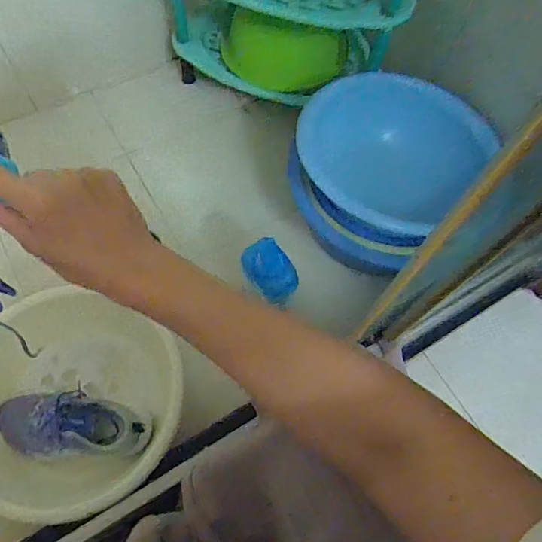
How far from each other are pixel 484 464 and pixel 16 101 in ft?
3.662

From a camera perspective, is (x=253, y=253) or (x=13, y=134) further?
(x=13, y=134)

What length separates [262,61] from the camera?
1.091m

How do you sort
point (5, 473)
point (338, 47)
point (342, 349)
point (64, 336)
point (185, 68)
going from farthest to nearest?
point (185, 68) > point (338, 47) > point (64, 336) > point (5, 473) > point (342, 349)

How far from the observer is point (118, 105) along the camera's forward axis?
3.800 ft

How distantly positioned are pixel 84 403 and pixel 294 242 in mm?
518

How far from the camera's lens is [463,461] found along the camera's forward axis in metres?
0.275

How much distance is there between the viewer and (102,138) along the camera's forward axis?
1.067 meters

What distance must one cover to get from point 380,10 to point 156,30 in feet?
1.740

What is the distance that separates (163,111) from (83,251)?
944 millimetres

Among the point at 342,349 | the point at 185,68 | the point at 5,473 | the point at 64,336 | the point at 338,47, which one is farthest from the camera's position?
the point at 185,68

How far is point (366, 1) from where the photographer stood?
84.6 cm

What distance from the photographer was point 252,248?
73.4cm

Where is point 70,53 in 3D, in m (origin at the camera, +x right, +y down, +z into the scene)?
(-0.463, -0.503, 1.053)

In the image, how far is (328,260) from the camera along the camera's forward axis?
92.8cm

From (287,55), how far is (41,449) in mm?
941

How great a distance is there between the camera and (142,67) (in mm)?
1115

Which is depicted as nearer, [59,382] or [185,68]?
[59,382]

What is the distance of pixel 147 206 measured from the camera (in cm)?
101.4

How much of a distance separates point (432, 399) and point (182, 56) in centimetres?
101.4

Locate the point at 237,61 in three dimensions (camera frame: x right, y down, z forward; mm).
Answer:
(-81, -508, 1106)

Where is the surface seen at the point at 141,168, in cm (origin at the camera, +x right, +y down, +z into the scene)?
(-30.4, -23.9, 107.0)

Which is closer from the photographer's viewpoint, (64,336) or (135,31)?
(64,336)
